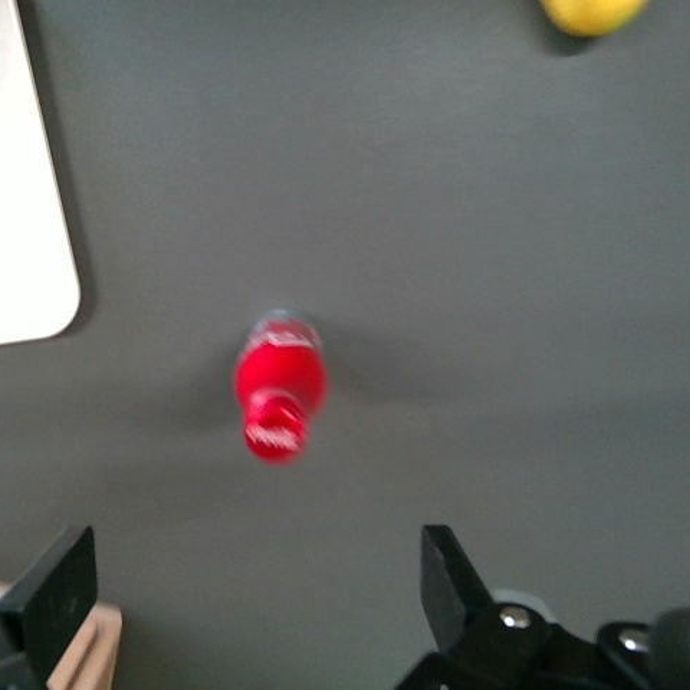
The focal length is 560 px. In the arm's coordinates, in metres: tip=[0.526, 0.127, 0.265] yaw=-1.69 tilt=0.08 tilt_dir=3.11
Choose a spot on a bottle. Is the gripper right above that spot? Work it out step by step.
Bottle: pixel (281, 383)
Where the gripper would land: (264, 422)
Error right in the image ≈ 0.008 m
Error up in the image ≈ 0.011 m
Image right, in the arm's axes = (cos(yaw), sin(yaw)) = (cos(-1.69), sin(-1.69)) = (-0.119, -0.993)
Image up, in the arm's axes = (-sin(yaw), cos(yaw)) = (0.993, -0.119)
Move = error right × image right + error up × image up = 0.008 × (-0.119, -0.993) + 0.011 × (0.993, -0.119) = (0.010, -0.009) m
Target = tip + move = (0.526, 0.127) + (0.010, -0.009) = (0.536, 0.118) m
Distance to move = √(0.010² + (-0.009)²) = 0.013 m
Lined up (within 0.02 m)? 0.013 < 0.02, so yes
